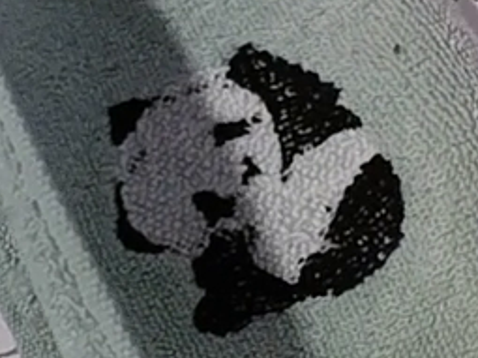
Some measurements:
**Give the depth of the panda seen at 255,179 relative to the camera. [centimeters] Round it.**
Around 13 cm

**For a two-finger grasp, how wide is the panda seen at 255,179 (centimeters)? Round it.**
Around 5 cm

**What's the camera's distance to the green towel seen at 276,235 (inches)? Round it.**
Around 5 in

